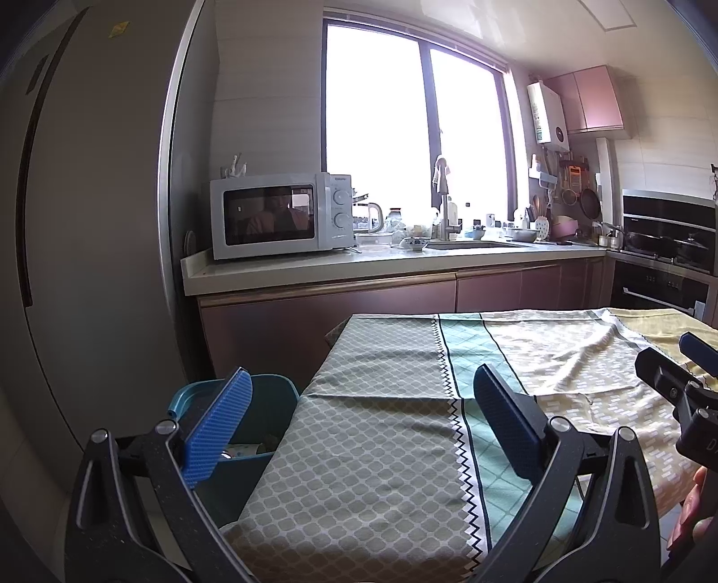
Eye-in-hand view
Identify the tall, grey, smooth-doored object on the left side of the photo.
A refrigerator.
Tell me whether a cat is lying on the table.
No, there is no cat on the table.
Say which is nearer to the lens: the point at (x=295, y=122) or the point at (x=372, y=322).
point at (x=372, y=322)
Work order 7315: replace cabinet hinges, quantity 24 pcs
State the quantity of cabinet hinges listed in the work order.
24 pcs
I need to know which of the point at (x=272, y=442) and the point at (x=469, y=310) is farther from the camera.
point at (x=469, y=310)
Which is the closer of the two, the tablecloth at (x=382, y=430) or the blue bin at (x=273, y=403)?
tablecloth
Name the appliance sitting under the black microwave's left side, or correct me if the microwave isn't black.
The microwave is white, not black.
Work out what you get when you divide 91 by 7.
Dividing 91 by 7 gives 13.
